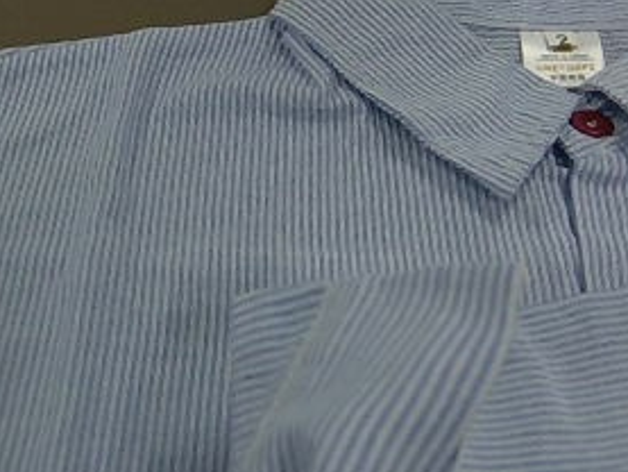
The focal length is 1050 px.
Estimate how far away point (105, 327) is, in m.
0.28
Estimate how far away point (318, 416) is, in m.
0.20
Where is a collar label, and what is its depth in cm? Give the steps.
Position in the image: (561, 57)
Edge pixels: (522, 59), (601, 59)
Apparent size = 601 - 522 = 79 px
Physical size ~ 2.6 cm
Distance = focal length * physical size / apparent size = 1050 * 2.6 / 79 = 34.6 cm
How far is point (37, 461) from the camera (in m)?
0.25
